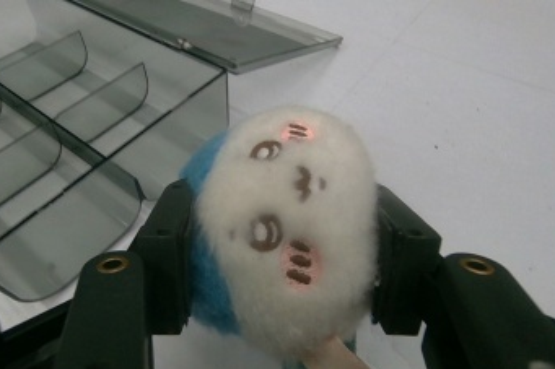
**Along its longest axis, how long is the small plush toy? Reply in plain English.**
close to 6 cm

**How far from the camera would you say the small plush toy is? Reply in plain English.**
8 cm from the camera.

**What's the grasp width for the small plush toy? Reply in plain English.**
Best guess: 4 cm.

**Estimate the distance from the camera to the lid at <241, 36>. Reply in plain English.**
Approximately 26 cm.

